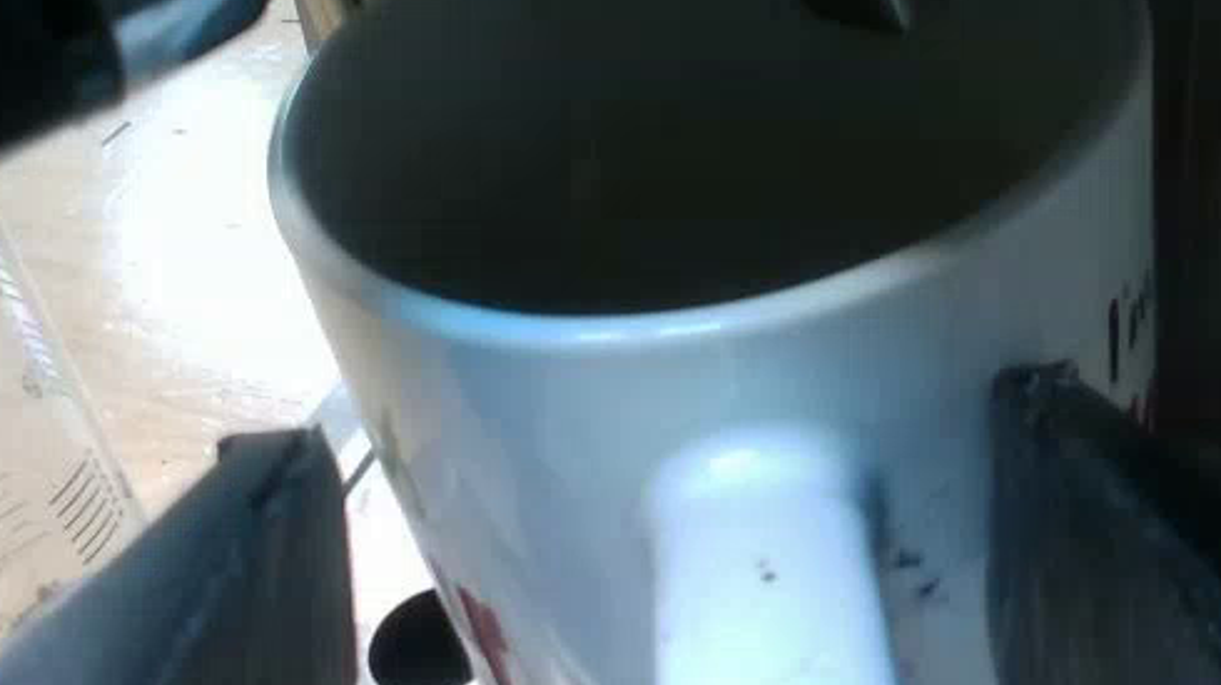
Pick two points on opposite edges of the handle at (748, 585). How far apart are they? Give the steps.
Real size ~ 1.5 cm
Opposite edges: (659, 590), (876, 580)
Apparent size = sqrt((876 - 659)**2 + (590 - 580)**2) = 217 px
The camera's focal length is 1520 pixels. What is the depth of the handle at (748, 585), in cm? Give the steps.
Depth = focal length * real size / apparent size = 1520 * 1.5 / 217 = 10.5 cm
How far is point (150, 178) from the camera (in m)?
0.441
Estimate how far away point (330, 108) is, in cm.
14.5
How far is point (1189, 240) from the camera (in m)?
0.193
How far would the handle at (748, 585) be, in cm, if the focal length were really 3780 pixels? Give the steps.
Depth = focal length * real size / apparent size = 3780 * 1.5 / 217 = 26.1 cm
